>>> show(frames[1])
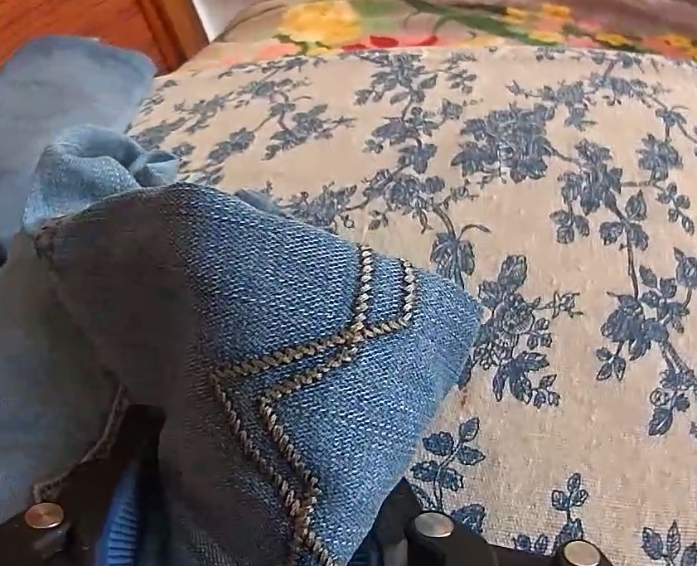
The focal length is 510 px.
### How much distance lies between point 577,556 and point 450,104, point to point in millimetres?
distance from point 577,556 to point 450,104 is roughly 235 mm

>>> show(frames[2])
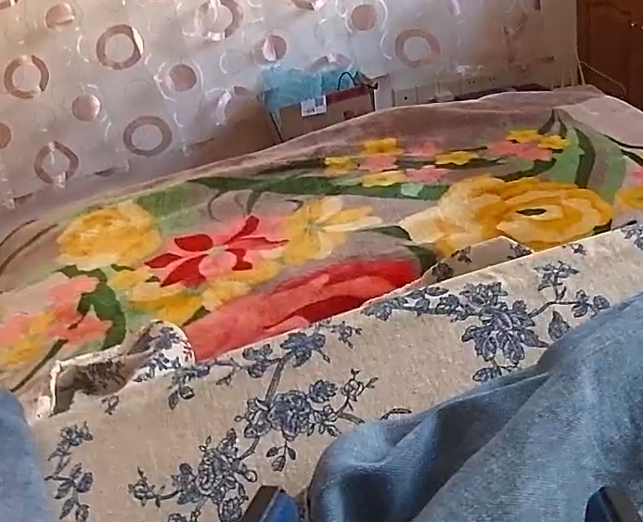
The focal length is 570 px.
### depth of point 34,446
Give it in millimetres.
Seen from the camera, point 34,446 lies at a depth of 226 mm.

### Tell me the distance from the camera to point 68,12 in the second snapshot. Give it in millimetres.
The depth of point 68,12 in the second snapshot is 1552 mm.

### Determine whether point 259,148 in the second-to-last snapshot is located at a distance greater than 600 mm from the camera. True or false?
False.

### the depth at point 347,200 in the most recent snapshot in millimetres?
The range from the camera to point 347,200 in the most recent snapshot is 973 mm.

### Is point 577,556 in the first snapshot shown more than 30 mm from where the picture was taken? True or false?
True.

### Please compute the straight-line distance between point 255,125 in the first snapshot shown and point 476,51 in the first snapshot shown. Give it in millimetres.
Taking depth into account, point 255,125 in the first snapshot shown and point 476,51 in the first snapshot shown are 150 mm apart.

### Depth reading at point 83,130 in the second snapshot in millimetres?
Point 83,130 in the second snapshot has a depth from the camera of 1744 mm.

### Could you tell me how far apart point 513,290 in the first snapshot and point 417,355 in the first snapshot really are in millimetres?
Measured in 3D, the distance from point 513,290 in the first snapshot to point 417,355 in the first snapshot is 90 mm.

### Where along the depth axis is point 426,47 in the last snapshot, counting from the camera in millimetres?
The depth at point 426,47 in the last snapshot is 1832 mm.

